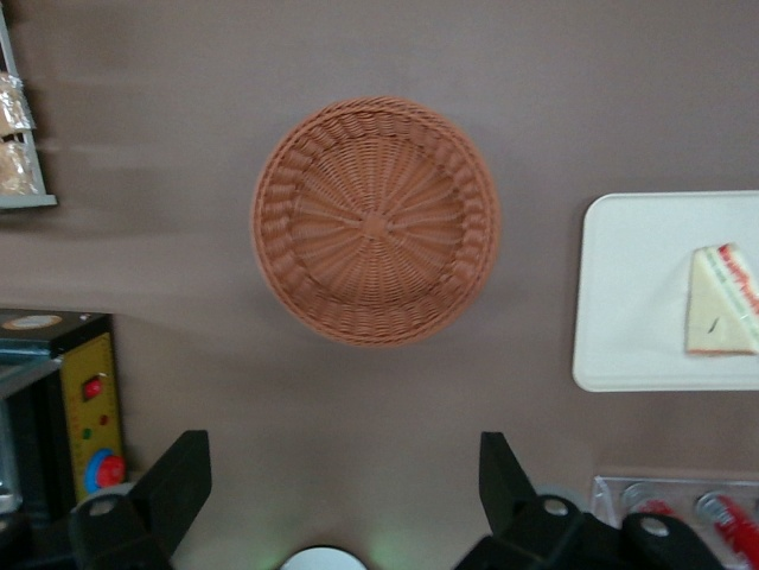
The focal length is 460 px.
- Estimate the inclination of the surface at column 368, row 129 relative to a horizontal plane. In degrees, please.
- roughly 52 degrees
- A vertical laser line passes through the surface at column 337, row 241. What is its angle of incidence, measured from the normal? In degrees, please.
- roughly 1 degree
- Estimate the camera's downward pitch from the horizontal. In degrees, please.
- roughly 78 degrees
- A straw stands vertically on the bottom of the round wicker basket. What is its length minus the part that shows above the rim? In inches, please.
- roughly 1.9 inches
